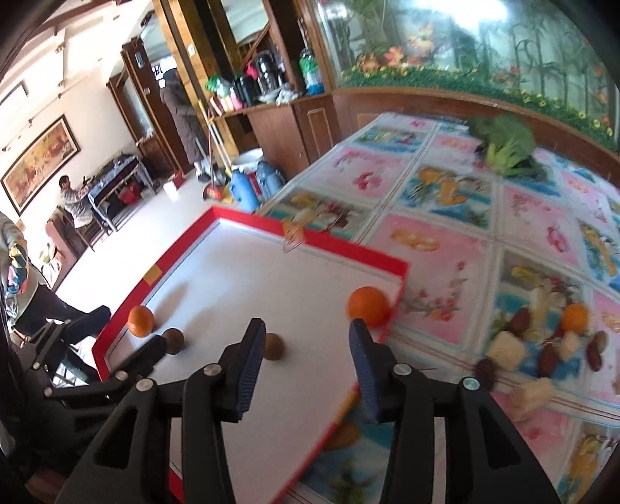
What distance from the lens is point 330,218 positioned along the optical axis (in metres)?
0.294

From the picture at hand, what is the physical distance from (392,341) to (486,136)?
1.153 ft

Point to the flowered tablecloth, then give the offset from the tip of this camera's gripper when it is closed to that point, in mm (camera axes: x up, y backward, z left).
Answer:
(446,248), offset (50, -90, -144)

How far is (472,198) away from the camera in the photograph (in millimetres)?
259

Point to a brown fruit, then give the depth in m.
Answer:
[274,346], 0.170 m

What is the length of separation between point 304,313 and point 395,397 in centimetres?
14.3

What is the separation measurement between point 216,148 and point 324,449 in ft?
7.546

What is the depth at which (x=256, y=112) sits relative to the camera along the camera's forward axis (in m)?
1.341

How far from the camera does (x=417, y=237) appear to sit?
9.47 inches

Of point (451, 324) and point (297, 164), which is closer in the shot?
point (451, 324)

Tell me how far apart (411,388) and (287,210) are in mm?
282

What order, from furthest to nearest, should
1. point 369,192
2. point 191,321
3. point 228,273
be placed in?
1. point 369,192
2. point 228,273
3. point 191,321

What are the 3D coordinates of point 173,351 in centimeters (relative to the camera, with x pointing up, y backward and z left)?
(-8.4, -19.0, 12.7)

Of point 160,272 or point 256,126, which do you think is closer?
point 160,272

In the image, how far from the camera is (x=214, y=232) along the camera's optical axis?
1.025 feet

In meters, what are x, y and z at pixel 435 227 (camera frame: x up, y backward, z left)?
(0.039, -0.242, -0.146)

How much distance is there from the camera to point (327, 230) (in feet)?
0.924

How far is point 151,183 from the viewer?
2.960 metres

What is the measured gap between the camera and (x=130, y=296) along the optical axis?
0.234m

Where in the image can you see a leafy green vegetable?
(504,145)
